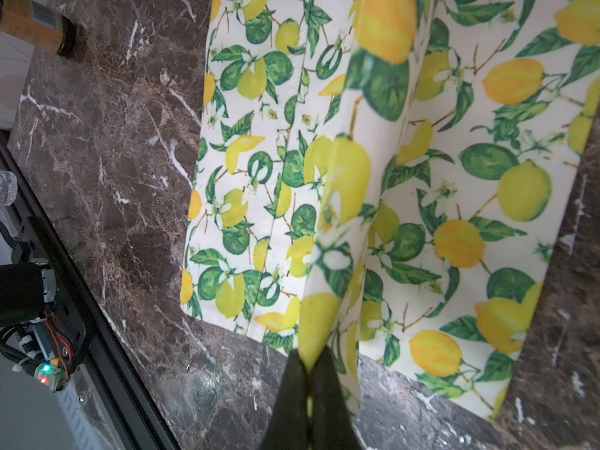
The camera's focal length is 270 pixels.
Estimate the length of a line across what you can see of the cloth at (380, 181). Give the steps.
Physical size ≈ 23.8 cm
Edges: (198, 162), (566, 202)
Size in the image = √((566 − 198)² + (202 − 162)²) = 370 px
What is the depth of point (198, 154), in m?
0.227
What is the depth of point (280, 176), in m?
0.190
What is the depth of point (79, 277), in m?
0.308
